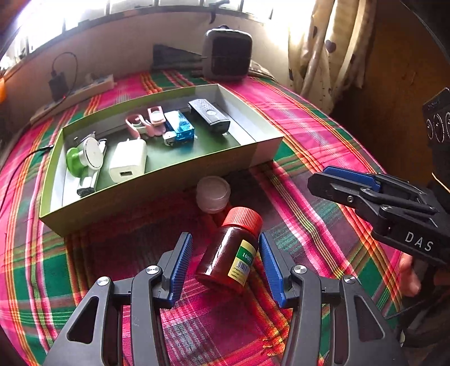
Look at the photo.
The span of the brown bottle at (228,253) from edge to edge is 2.8 cm.
Comparing how far the brown bottle at (228,253) and the white charger at (128,160) are from the camera, the nearer is the brown bottle.
The white charger at (128,160) lies at a distance from the green-and-white round gadget at (84,156) of about 4.6 cm.
